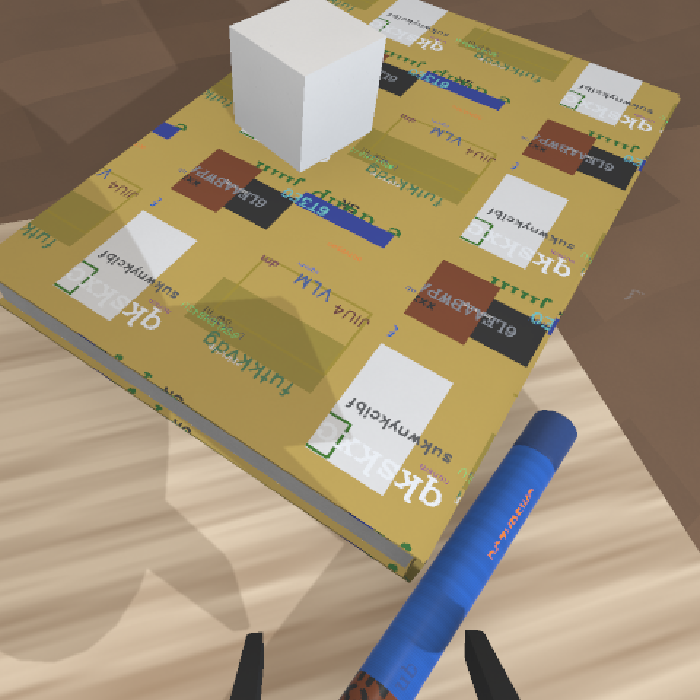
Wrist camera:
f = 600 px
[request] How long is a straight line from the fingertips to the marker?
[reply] 2.7 centimeters
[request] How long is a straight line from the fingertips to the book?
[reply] 9.2 centimeters
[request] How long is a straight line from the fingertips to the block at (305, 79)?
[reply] 13.8 centimeters
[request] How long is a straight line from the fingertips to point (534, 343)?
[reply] 8.3 centimeters
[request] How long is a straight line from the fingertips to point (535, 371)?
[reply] 9.0 centimeters
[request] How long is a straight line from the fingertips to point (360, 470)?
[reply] 3.5 centimeters
